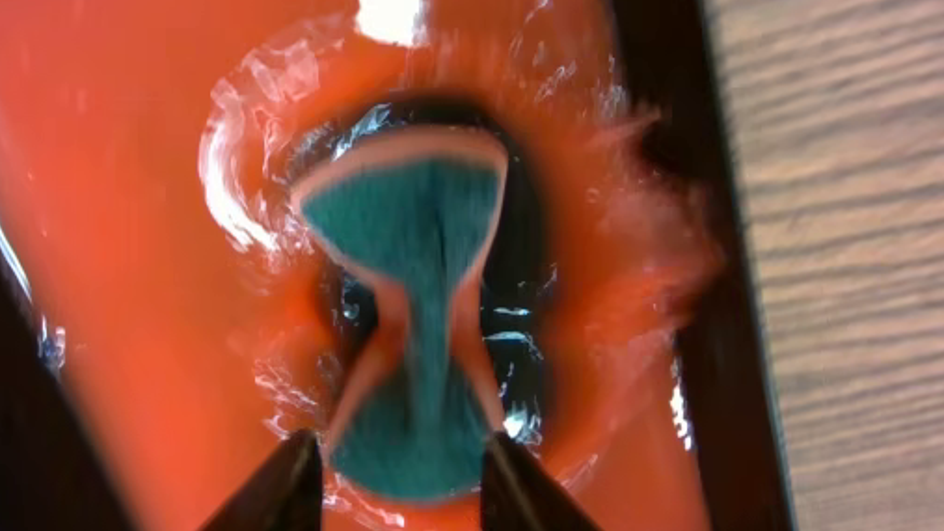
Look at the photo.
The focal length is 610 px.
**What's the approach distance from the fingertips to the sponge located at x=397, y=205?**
0.044m.

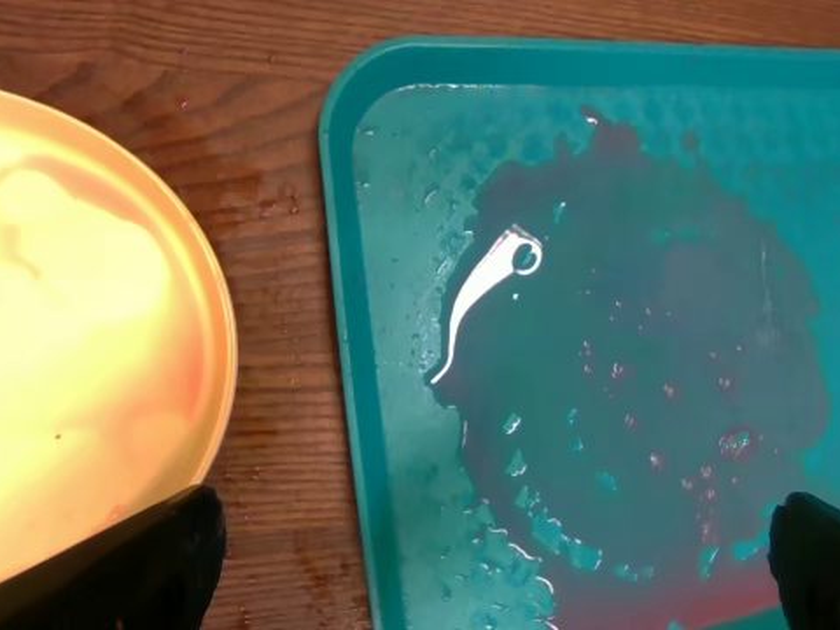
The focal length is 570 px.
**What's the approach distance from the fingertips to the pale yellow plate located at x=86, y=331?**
0.119m.

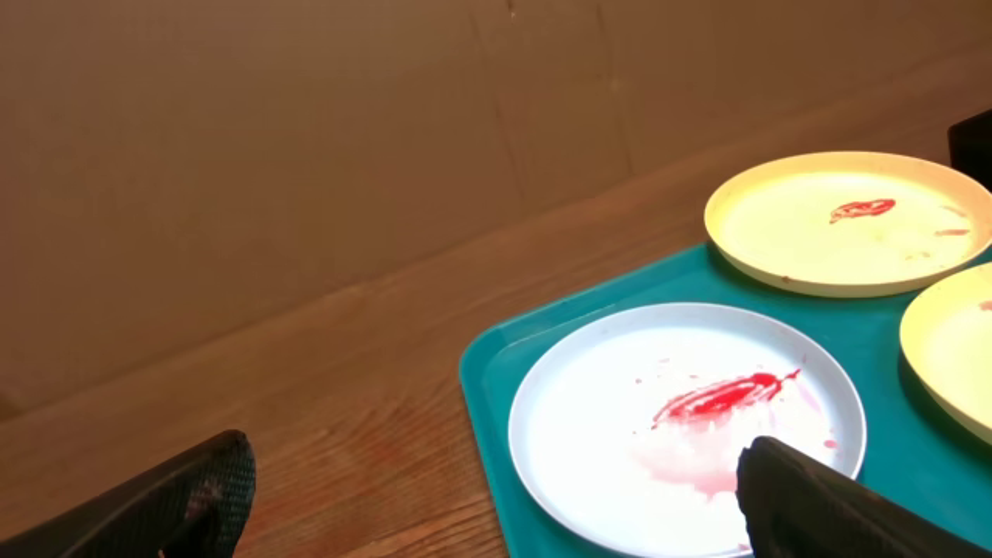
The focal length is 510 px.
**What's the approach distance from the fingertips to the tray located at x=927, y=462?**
0.104m.

